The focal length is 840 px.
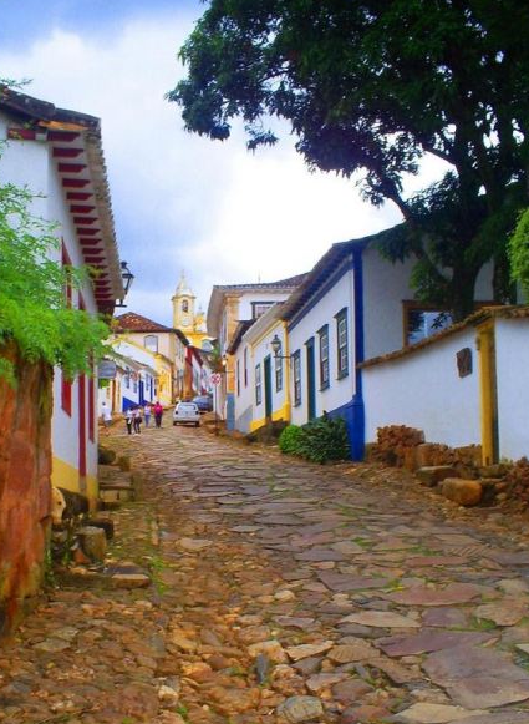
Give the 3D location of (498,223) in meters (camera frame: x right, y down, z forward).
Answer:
(3.96, -2.34, 14.33)

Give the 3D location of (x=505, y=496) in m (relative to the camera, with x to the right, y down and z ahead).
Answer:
(2.91, 1.62, 10.14)

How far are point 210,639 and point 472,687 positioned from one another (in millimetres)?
1873

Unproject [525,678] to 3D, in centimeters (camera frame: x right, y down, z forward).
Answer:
(145, 175, 464)

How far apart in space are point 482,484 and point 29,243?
6.75 meters

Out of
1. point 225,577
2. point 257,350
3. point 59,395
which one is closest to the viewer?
point 225,577

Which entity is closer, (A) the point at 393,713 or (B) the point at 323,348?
(A) the point at 393,713

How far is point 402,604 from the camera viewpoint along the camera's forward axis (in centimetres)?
628

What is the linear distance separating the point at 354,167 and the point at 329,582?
11.1 m

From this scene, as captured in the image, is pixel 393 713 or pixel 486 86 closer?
pixel 393 713

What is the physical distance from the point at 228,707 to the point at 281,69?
13.7m

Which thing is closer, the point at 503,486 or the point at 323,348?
the point at 503,486

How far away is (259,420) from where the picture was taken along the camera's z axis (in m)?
31.0

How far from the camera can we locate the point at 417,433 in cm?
1404

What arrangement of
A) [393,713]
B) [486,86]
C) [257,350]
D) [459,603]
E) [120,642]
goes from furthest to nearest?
[257,350], [486,86], [459,603], [120,642], [393,713]

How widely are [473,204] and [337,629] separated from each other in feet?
39.4

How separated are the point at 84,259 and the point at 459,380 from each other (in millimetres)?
5612

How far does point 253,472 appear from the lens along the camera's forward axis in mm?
15732

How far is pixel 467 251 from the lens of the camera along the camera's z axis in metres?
15.1

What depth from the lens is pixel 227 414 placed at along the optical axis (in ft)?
136

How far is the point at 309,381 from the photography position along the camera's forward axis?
23.1 metres

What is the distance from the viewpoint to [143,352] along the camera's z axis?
6811 centimetres

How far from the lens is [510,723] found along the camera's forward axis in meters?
4.05
